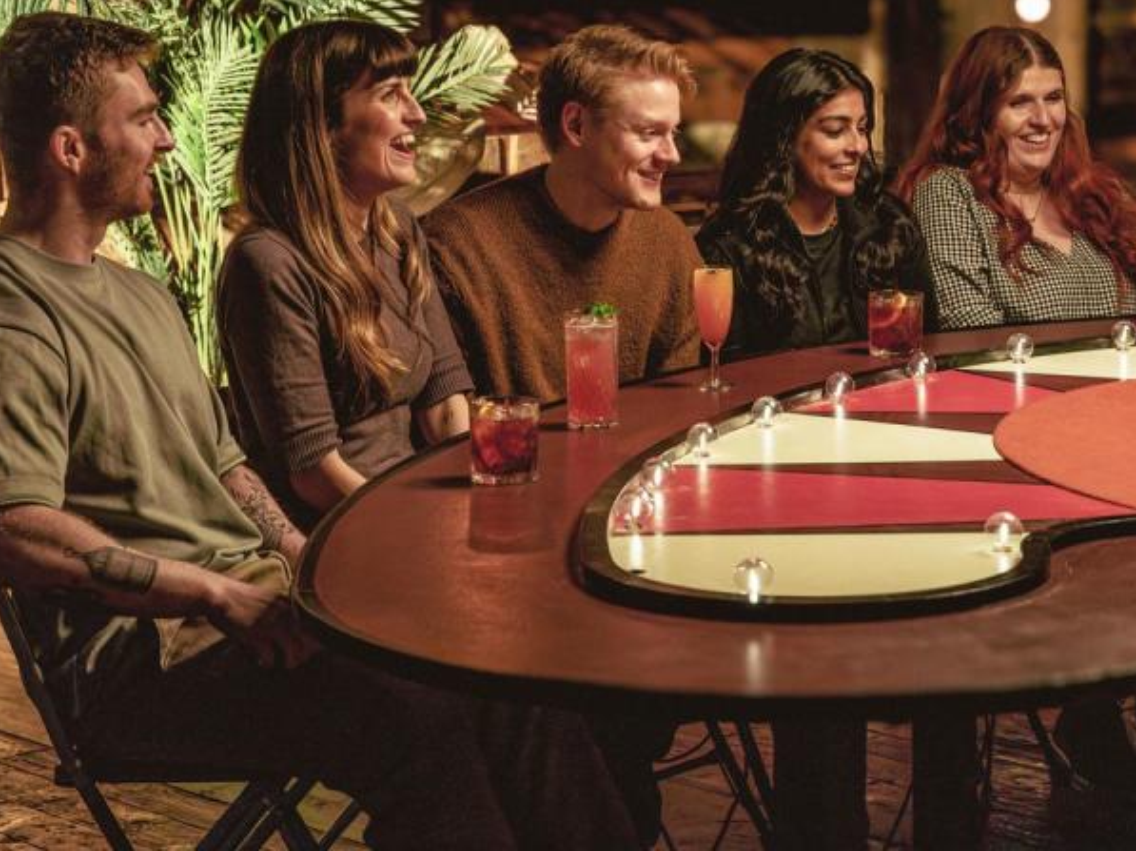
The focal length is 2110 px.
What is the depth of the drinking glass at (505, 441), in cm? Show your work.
Opposite edges: (504, 398), (504, 485)
Real size ~ 10.4 cm
Size in the image = 485 - 398 = 87 px
Distance = focal length * real size / size in the image = 2110 * 10.4 / 87 = 252.2 cm
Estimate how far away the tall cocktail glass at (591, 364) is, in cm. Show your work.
Opposite edges: (590, 312), (593, 429)
Real size ~ 15.8 cm
Size in the image = sqrt((593 - 590)**2 + (429 - 312)**2) = 117 px
Distance = focal length * real size / size in the image = 2110 * 15.8 / 117 = 284.9 cm
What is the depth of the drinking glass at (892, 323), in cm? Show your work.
Opposite edges: (894, 289), (894, 356)
Real size ~ 10.8 cm
Size in the image = 356 - 289 = 67 px
Distance = focal length * real size / size in the image = 2110 * 10.8 / 67 = 340.1 cm
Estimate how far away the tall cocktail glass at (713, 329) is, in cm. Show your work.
Opposite edges: (713, 266), (713, 393)
Real size ~ 19.0 cm
Size in the image = 393 - 266 = 127 px
Distance = focal length * real size / size in the image = 2110 * 19.0 / 127 = 315.7 cm
